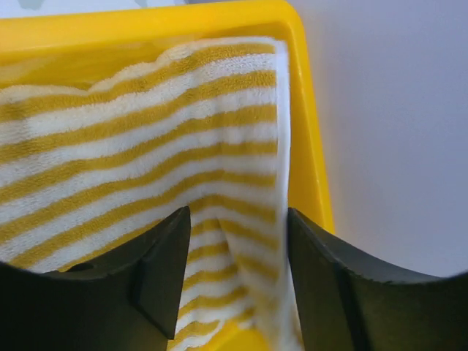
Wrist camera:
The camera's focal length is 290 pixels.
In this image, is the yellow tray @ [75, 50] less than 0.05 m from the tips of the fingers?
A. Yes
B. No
B
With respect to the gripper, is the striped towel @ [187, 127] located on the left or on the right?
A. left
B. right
A
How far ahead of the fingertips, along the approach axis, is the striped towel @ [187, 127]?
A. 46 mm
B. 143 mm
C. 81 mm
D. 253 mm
A
